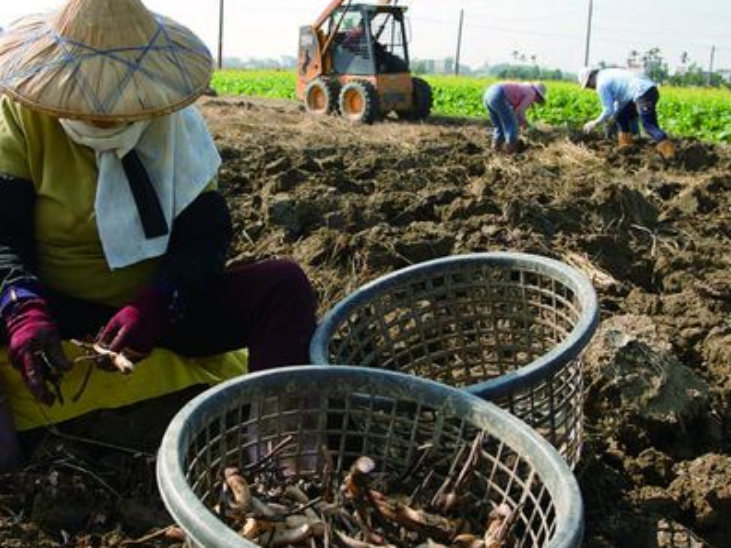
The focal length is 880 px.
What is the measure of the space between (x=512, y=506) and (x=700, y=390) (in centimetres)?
100

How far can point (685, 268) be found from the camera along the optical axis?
369 cm

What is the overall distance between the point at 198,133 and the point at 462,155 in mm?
4773

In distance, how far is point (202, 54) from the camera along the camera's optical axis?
2.05m

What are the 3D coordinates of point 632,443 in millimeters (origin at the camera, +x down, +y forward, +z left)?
(428, 2263, -674)

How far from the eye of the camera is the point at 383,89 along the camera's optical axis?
502 inches

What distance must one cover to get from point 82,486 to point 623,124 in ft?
27.3

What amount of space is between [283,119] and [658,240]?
8884 mm

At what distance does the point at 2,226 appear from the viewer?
2.01 m

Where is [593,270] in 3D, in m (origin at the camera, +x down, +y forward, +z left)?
(-0.02, 3.58, -0.92)

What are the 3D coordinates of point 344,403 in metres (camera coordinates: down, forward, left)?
(0.26, 1.76, 0.04)

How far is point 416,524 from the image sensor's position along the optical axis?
1.61m

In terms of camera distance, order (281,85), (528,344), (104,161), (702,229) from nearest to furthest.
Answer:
(104,161) < (528,344) < (702,229) < (281,85)

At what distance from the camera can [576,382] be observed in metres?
2.00

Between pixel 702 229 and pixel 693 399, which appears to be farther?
pixel 702 229

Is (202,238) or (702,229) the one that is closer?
(202,238)

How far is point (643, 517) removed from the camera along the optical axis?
193 cm

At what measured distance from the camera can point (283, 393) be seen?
164 cm

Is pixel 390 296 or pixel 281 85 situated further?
pixel 281 85

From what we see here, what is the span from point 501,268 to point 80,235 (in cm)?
109

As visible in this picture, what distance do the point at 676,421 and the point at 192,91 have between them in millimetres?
1437

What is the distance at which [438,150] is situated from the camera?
7.27 meters

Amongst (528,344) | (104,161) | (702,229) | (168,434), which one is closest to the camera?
(168,434)
